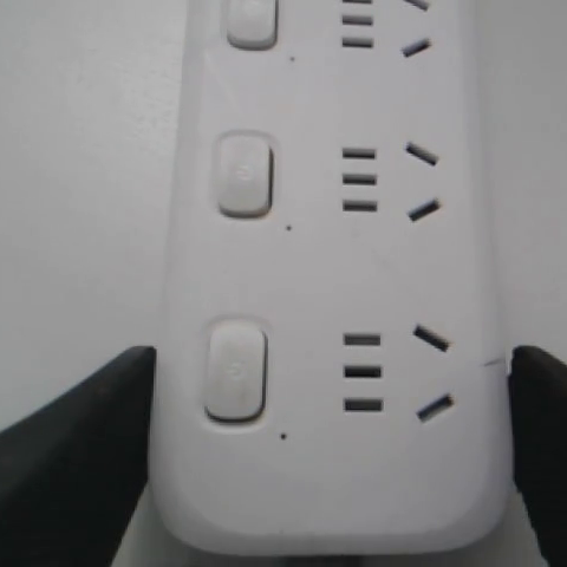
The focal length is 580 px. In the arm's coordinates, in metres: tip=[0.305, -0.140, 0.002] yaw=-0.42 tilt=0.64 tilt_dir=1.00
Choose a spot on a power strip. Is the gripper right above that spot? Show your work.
Power strip: pixel (333, 297)
Going straight down, the gripper lands at: (339, 412)
Gap right in the picture ~ -0.002 m
Gap up in the picture ~ 0.022 m
Picture right, in the arm's axes = (cos(yaw), sin(yaw)) = (cos(-0.42), sin(-0.42)) = (0.913, -0.408)
Picture up, in the arm's axes = (-sin(yaw), cos(yaw)) = (0.408, 0.913)
Move = gap right * picture right + gap up * picture up = -0.002 * (0.913, -0.408) + 0.022 * (0.408, 0.913) = (0.007, 0.021) m
Goal = tip + move = (0.305, -0.140) + (0.007, 0.021) = (0.312, -0.119) m
Distance to move = sqrt(0.007**2 + 0.021**2) = 0.022 m
Lined up (within 0.02 m)? 0.022 >= 0.02, so no
